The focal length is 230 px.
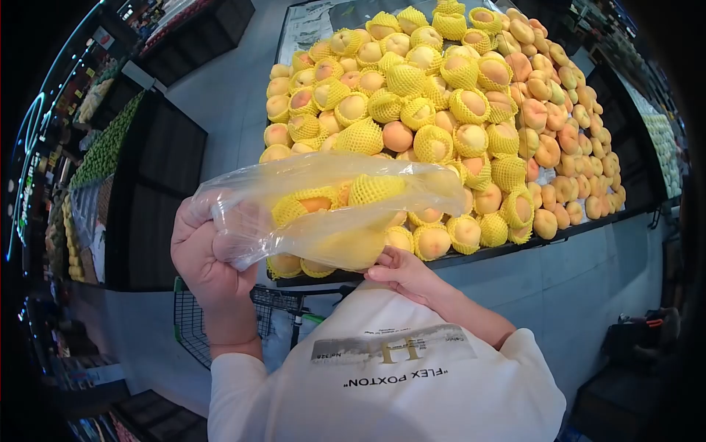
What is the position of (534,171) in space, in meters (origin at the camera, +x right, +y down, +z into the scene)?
(0.527, -0.162, 0.485)

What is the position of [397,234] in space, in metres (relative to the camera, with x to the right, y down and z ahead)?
(0.102, 0.016, 0.503)

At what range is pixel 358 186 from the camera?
0.338m

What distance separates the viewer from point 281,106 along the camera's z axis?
1.998 ft

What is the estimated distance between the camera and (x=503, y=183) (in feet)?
1.472

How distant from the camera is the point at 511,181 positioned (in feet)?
1.400

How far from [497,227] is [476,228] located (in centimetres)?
5.4

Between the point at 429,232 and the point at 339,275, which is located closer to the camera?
the point at 429,232

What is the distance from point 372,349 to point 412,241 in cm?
31.8

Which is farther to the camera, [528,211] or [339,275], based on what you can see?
[339,275]

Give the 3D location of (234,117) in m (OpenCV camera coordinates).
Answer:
(-1.044, -0.970, 1.644)

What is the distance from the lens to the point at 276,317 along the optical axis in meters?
1.036

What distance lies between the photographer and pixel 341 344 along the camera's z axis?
256 mm

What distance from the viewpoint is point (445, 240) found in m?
0.493

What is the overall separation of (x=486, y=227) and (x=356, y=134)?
375 mm

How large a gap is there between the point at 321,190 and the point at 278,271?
0.854 ft

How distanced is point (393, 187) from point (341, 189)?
0.352 feet

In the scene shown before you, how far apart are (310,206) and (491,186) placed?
16.50 inches

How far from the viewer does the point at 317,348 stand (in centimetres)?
25.3

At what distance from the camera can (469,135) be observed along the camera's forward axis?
1.356ft
